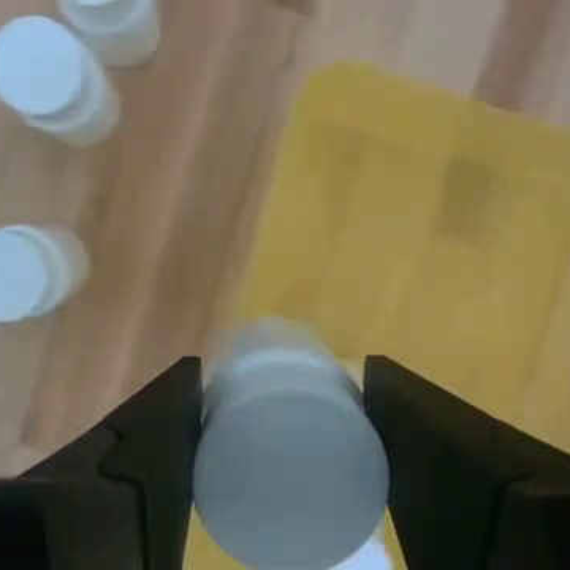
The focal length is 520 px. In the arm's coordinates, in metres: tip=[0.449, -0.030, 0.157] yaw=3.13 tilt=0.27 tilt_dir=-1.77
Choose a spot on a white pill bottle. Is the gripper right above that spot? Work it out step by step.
White pill bottle: pixel (290, 452)
Spot straight below the gripper: (285, 375)
Offset right in the picture ≈ -0.003 m
Offset up in the picture ≈ -0.007 m
Picture right, in the arm's axes = (cos(yaw), sin(yaw)) = (cos(3.13), sin(3.13)) = (-1.000, 0.012)
Picture up, in the arm's axes = (-sin(yaw), cos(yaw)) = (-0.012, -1.000)
Move = offset right × picture right + offset up × picture up = -0.003 × (-1.000, 0.012) + (-0.007) × (-0.012, -1.000) = (0.003, 0.007) m
Goal = tip + move = (0.449, -0.030) + (0.003, 0.007) = (0.452, -0.023) m
Distance to move = √(0.003² + 0.007²) = 0.008 m
Lined up (within 0.02 m)? 0.008 < 0.02, so yes
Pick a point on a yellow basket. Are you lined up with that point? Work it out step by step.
Yellow basket: pixel (504, 252)
Spot straight below the gripper: (285, 375)
Offset right in the picture ≈ 0.146 m
Offset up in the picture ≈ 0.022 m
Picture right, in the arm's axes = (cos(yaw), sin(yaw)) = (cos(3.13), sin(3.13)) = (-1.000, 0.012)
Picture up, in the arm's axes = (-sin(yaw), cos(yaw)) = (-0.012, -1.000)
Move = offset right × picture right + offset up × picture up = 0.146 × (-1.000, 0.012) + 0.022 × (-0.012, -1.000) = (-0.146, -0.020) m
Goal = tip + move = (0.449, -0.030) + (-0.146, -0.020) = (0.303, -0.050) m
Distance to move = √((-0.146)² + (-0.020)²) = 0.147 m
Lined up (within 0.02 m)? 0.147 ≥ 0.02, so no
